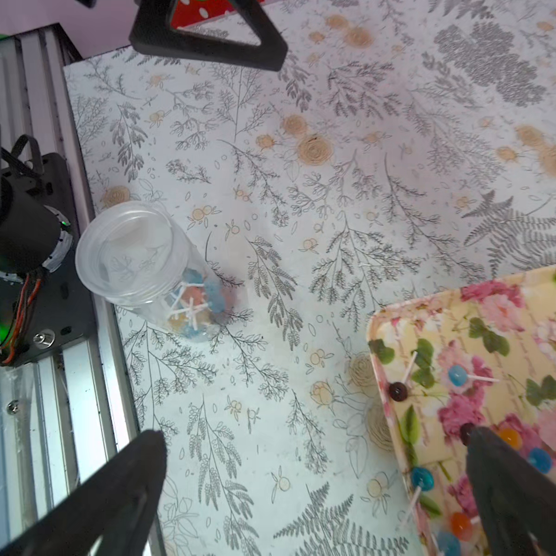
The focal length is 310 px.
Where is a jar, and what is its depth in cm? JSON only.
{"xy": [141, 265], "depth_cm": 16.7}
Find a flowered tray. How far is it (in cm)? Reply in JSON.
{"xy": [533, 331], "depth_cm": 26.8}
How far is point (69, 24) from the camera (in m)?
0.420
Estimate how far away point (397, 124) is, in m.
0.357
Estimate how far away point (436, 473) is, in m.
0.231
